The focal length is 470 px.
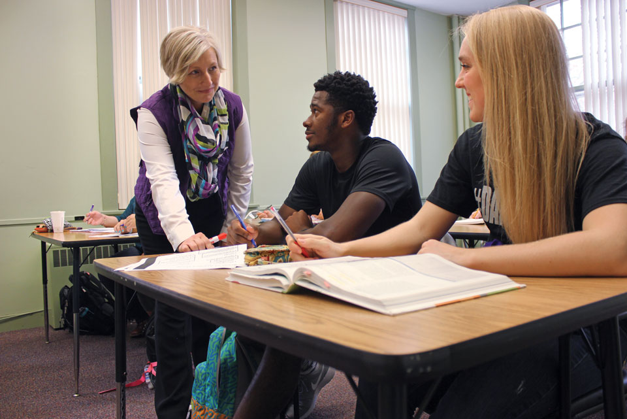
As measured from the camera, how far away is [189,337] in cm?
160

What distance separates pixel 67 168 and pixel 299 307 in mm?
3788

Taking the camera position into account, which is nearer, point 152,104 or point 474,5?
point 152,104

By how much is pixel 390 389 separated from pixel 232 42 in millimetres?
4665

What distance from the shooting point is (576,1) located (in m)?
5.41

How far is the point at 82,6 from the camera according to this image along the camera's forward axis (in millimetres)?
3873

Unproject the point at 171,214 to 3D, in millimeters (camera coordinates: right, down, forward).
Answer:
(-451, 15, 1506)

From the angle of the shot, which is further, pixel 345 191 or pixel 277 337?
pixel 345 191

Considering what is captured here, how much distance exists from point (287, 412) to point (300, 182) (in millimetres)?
878

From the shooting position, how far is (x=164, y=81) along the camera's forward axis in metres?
4.25

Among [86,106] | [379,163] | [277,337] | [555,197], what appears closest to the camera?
[277,337]

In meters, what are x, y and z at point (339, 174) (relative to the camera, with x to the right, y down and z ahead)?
(0.10, -0.14, 1.82)

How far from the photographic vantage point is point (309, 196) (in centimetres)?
195

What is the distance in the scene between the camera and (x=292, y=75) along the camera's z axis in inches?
193

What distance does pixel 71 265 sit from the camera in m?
3.59

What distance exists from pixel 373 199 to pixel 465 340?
3.57 ft

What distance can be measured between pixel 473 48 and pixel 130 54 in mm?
3743

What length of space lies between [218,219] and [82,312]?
1971 mm

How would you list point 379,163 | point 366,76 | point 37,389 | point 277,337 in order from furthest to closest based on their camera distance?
point 366,76 → point 37,389 → point 379,163 → point 277,337

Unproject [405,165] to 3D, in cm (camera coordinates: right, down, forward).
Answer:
(31, -15, 162)

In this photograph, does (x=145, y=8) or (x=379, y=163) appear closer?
(x=379, y=163)

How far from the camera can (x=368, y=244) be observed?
113 centimetres

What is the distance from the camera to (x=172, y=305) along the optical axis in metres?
0.77
